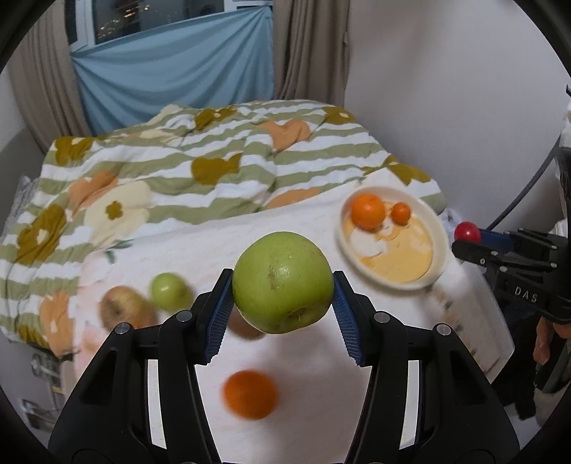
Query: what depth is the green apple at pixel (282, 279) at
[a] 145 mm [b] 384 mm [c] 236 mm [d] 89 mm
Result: d
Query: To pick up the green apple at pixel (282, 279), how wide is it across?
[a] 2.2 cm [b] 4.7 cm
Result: b
